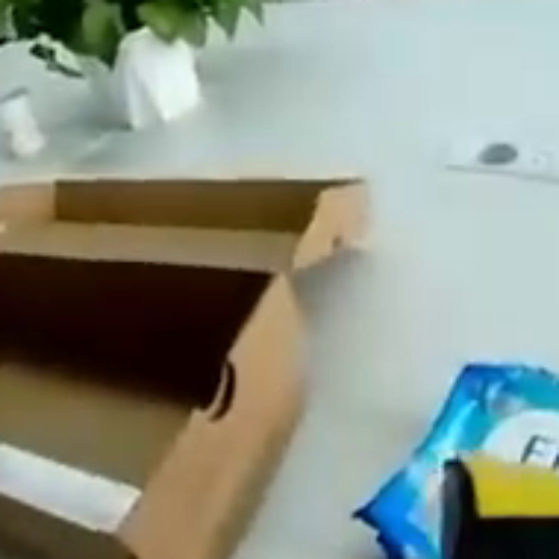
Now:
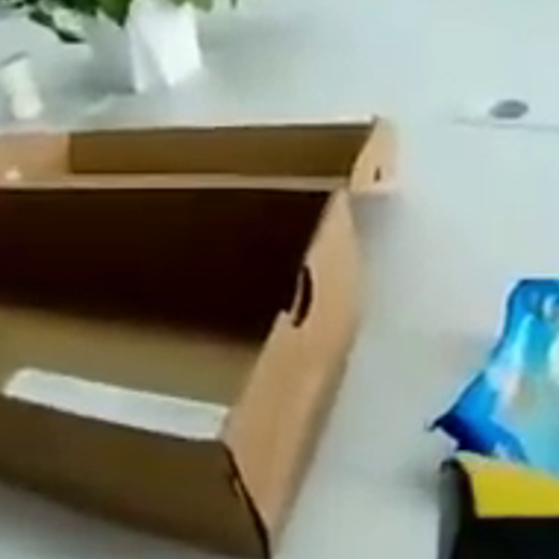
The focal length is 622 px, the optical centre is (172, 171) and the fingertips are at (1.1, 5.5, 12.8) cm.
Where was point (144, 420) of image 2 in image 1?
[57, 504]
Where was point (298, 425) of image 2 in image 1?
[221, 507]
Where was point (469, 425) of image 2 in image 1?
[384, 522]
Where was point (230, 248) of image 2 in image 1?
[183, 317]
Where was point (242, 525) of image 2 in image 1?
out of view
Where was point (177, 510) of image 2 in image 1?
out of view
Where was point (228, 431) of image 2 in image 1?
[126, 526]
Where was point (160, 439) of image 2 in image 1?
[67, 527]
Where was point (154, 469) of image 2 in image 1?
[75, 545]
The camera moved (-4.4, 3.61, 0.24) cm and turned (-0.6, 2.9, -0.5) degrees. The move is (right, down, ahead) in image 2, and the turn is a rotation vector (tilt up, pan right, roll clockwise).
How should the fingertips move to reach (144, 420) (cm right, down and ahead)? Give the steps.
In image 1: (57, 504)
Lens distortion: too large to triangulate
Estimated depth: about 22.9 cm
Right of the camera: about -1.1 cm
Down from the camera: about 9.7 cm
From the fingertips = (right, down, depth) - fingertips = (-1.1, 9.7, 22.9) - (1.1, 5.5, 12.8) = (-2.2, 4.2, 10.1) cm
Between the fingers? no
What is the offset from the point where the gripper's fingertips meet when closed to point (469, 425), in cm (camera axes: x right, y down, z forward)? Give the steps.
In image 1: (384, 522)
Lens distortion: too large to triangulate
Estimated depth: about 20.1 cm
Right of the camera: about 11.2 cm
Down from the camera: about 9.5 cm
From the fingertips = (right, down, depth) - fingertips = (11.2, 9.5, 20.1) - (1.1, 5.5, 12.8) = (10.1, 4.0, 7.3) cm
Between the fingers? no
